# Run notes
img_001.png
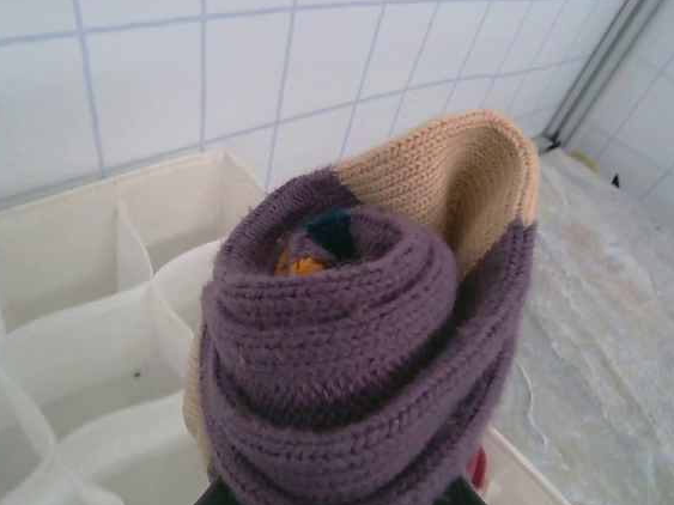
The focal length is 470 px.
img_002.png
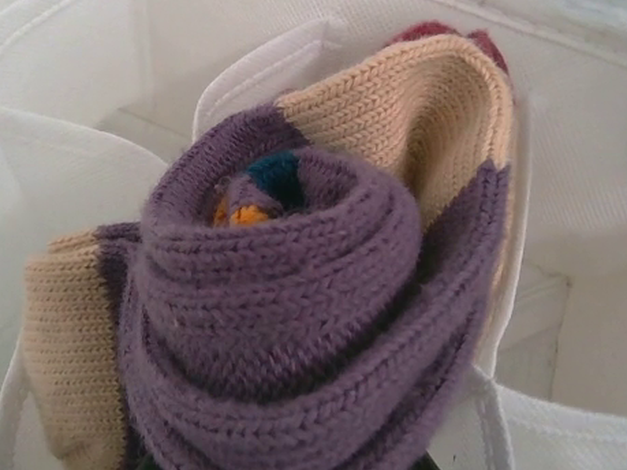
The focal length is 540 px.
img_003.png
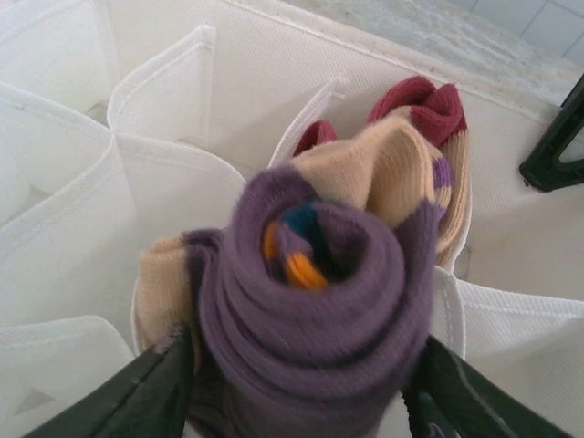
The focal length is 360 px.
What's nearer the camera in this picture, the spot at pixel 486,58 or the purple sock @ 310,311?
the purple sock @ 310,311

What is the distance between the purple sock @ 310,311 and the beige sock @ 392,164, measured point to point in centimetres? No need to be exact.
about 4 cm

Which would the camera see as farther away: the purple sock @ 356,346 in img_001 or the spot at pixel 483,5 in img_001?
the spot at pixel 483,5 in img_001

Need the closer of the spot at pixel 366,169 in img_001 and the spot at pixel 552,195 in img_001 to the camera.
the spot at pixel 366,169 in img_001

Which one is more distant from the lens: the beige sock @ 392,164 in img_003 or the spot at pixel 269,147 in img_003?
the spot at pixel 269,147 in img_003

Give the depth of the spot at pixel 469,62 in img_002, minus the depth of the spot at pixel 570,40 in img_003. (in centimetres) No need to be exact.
-39 cm

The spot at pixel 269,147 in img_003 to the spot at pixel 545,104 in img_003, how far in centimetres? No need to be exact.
about 14 cm

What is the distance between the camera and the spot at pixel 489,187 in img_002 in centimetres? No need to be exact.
about 7 cm

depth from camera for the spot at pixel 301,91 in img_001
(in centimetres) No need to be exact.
about 33 cm

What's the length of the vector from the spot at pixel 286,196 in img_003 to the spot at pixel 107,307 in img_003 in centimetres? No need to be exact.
about 13 cm

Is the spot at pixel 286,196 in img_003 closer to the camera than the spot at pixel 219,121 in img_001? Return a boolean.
true

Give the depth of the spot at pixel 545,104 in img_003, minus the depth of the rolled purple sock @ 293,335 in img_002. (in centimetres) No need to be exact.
10 cm

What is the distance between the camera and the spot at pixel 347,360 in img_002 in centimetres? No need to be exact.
about 6 cm

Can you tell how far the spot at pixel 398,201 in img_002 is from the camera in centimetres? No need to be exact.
about 7 cm

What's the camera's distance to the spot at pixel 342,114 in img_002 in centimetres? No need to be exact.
about 8 cm

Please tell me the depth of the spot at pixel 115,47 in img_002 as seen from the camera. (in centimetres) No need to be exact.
about 18 cm

